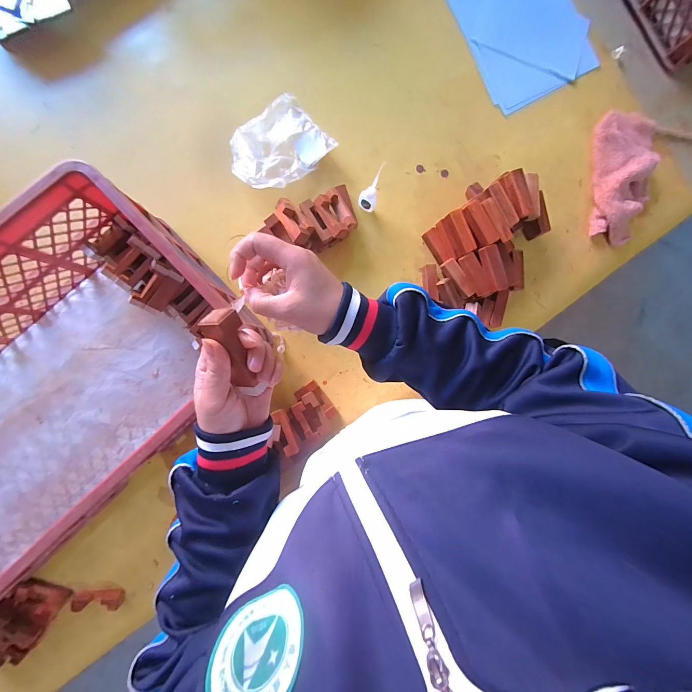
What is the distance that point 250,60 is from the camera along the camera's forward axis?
1.903 ft

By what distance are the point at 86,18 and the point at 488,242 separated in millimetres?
765

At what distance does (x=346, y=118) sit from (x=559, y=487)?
686 mm

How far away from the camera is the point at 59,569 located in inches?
21.18

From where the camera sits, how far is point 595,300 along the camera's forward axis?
1553mm

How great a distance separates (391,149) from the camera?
590 mm

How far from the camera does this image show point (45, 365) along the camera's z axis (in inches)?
20.76

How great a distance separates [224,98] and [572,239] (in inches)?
28.74

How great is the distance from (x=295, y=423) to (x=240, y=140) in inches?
20.10

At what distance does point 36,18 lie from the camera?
48.5cm

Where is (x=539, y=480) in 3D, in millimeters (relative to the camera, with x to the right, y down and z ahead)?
(111, 77, 176)

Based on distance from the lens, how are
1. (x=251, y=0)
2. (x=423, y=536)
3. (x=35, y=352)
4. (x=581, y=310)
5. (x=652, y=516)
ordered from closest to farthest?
(x=652, y=516), (x=423, y=536), (x=35, y=352), (x=251, y=0), (x=581, y=310)

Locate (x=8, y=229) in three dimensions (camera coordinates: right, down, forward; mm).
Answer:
(-407, -141, 371)

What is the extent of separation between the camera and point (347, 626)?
6.59 inches

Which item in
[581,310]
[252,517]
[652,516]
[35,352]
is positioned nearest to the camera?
[652,516]

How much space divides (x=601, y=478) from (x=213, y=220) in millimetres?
629

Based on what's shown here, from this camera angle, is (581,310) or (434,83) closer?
(434,83)

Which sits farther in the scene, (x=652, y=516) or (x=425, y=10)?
(x=425, y=10)

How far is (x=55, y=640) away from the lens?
55.3cm

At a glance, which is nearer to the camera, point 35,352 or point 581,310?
point 35,352

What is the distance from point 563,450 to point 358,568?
5.68 inches

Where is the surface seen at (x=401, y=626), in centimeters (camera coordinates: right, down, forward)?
(3.0, 15.2, 16.6)

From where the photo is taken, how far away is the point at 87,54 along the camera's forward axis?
1.725ft
